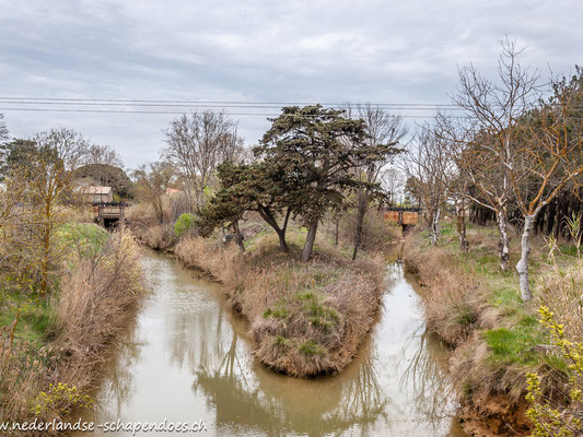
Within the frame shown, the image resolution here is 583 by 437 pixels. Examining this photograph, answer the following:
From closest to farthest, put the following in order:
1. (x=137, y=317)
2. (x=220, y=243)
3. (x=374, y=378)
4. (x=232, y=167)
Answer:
1. (x=374, y=378)
2. (x=137, y=317)
3. (x=232, y=167)
4. (x=220, y=243)

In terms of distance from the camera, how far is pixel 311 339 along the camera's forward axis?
10.5 m

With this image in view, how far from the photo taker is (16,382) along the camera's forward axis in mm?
7102

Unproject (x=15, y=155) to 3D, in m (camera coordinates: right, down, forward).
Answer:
(-20.93, -4.77, 34.47)

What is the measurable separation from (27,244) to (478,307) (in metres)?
10.2

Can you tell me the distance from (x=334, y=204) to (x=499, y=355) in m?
8.64

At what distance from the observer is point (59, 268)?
12.3 meters

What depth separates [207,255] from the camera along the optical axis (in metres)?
23.3

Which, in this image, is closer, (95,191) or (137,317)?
(137,317)

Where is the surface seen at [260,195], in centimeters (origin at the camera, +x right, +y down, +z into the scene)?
(-109, -84, 1635)

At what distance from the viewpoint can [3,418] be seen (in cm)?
622

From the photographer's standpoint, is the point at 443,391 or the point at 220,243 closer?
the point at 443,391

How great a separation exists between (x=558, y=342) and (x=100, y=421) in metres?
7.44

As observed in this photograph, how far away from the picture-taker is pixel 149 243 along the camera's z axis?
3171 cm

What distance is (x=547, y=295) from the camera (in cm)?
814

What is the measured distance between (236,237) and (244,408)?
11975 mm

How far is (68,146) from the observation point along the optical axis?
68.6 feet

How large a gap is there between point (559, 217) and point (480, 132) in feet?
41.6

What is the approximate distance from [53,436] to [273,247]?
12.9 metres

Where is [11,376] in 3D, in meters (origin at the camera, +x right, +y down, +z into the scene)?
(-4.23, 2.39, 6.86)

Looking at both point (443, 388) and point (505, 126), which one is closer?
point (443, 388)

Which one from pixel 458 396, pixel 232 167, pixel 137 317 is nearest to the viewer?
pixel 458 396

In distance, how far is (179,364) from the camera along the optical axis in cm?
1128
